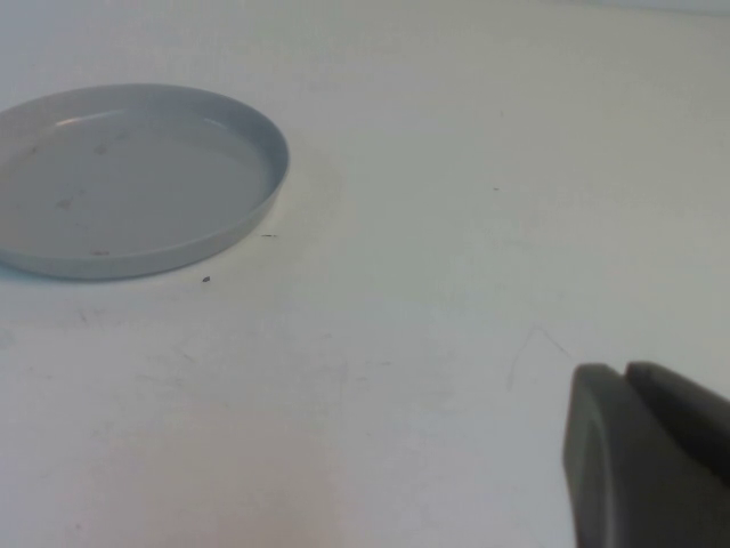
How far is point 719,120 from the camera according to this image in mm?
496

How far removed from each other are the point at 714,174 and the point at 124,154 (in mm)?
367

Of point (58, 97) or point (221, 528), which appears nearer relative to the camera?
point (221, 528)

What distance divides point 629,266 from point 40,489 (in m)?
0.293

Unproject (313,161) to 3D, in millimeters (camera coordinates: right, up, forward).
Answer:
(-31, 80, 433)

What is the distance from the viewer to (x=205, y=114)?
45.6 cm

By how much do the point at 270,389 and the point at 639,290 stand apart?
0.192m

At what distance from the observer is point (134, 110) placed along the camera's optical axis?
458mm

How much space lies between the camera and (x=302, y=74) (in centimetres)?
52.6

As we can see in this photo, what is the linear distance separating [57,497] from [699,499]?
0.771 feet

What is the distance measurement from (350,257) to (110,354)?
127mm

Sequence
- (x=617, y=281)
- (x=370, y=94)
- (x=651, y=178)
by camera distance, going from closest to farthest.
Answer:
(x=617, y=281), (x=651, y=178), (x=370, y=94)

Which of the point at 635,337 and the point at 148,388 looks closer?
the point at 148,388

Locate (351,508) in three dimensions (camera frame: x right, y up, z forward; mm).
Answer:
(-4, -80, 253)

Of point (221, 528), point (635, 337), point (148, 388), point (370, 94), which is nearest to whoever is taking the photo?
point (221, 528)

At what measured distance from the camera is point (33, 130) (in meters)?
0.429

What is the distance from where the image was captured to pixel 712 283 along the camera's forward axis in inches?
14.07

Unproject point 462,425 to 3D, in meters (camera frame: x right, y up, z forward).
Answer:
(0.041, -0.056, 0.283)

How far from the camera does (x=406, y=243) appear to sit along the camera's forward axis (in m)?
0.373

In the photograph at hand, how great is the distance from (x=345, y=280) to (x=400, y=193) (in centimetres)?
8.6

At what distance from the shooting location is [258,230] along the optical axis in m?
0.377

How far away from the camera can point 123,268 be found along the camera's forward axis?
33.5 centimetres

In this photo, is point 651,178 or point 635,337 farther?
point 651,178
